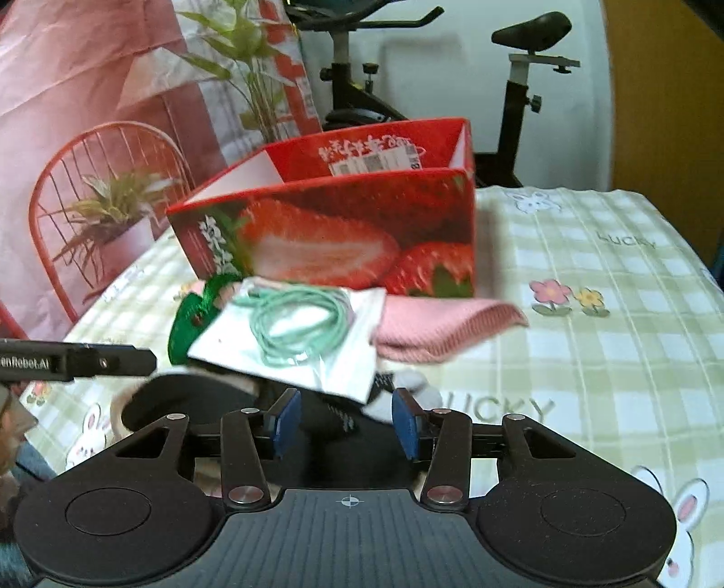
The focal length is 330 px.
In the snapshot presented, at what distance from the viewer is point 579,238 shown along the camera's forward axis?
32.6cm

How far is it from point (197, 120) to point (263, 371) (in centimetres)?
75.1

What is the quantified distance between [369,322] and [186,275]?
1.129 ft

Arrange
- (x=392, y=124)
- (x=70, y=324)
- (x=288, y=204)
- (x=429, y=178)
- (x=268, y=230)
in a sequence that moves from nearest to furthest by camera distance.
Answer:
(x=429, y=178) → (x=288, y=204) → (x=268, y=230) → (x=392, y=124) → (x=70, y=324)

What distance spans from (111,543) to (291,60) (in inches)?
45.65

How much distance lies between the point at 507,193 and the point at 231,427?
1.704 ft

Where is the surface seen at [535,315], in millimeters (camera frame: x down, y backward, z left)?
(0, -259, -163)

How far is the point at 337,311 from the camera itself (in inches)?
10.82

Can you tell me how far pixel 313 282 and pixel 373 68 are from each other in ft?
3.140

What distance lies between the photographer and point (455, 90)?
101.2 cm

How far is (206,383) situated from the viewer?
0.259 metres

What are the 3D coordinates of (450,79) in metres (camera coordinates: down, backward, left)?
(-0.884, -0.992, -0.387)

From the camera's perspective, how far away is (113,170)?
55.4 cm

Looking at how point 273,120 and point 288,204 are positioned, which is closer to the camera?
point 288,204

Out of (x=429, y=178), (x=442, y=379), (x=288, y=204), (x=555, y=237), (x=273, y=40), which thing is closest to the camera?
(x=429, y=178)

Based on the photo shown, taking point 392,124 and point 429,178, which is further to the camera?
point 392,124

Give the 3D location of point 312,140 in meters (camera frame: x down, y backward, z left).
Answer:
(-0.254, -0.442, 0.049)

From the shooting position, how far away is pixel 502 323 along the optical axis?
25.4cm

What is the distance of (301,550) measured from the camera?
43 mm

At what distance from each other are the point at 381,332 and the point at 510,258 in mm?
178

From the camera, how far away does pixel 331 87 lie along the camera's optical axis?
102.7cm

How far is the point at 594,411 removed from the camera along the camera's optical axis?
177 mm

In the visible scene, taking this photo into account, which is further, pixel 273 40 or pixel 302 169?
pixel 273 40
